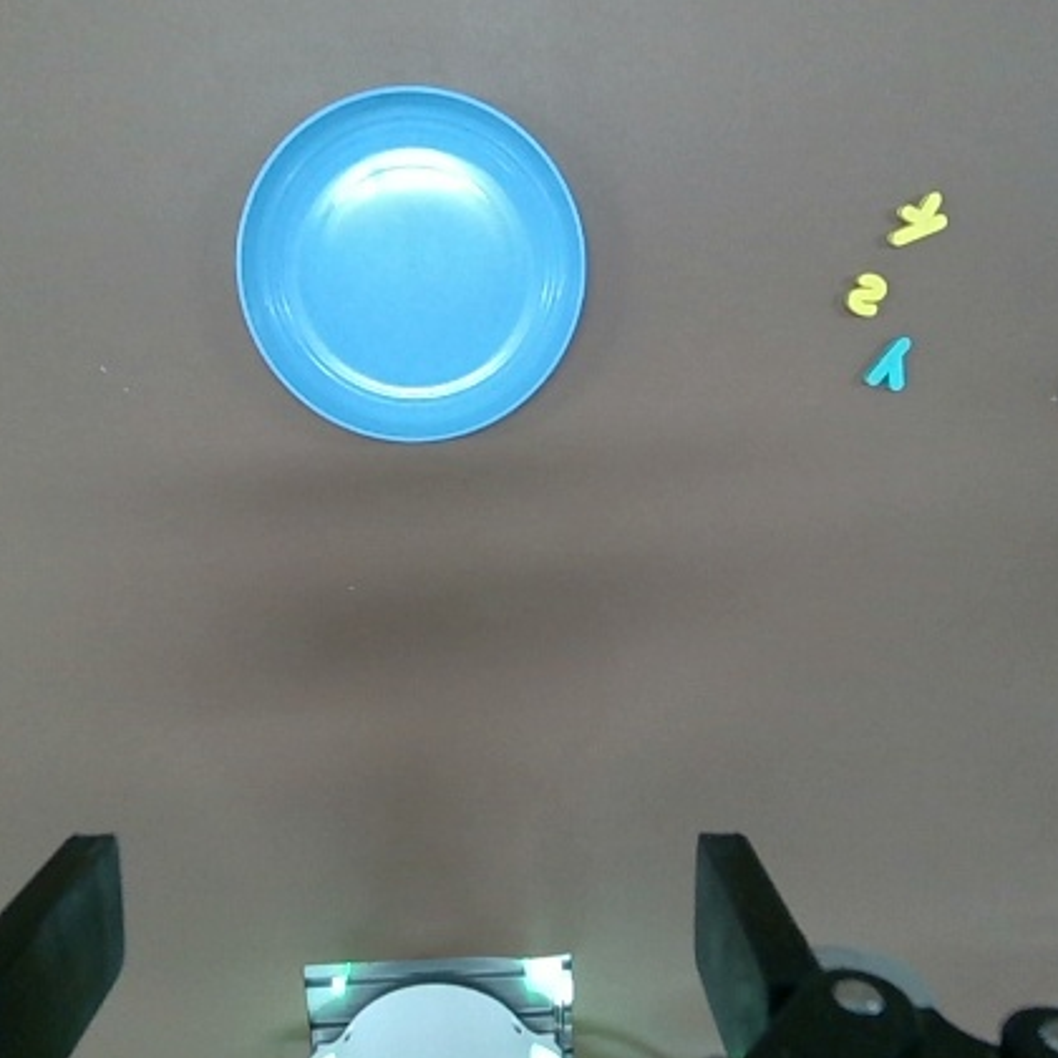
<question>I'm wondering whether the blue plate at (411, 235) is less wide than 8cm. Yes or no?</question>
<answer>no</answer>
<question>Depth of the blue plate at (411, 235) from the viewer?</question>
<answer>566mm</answer>
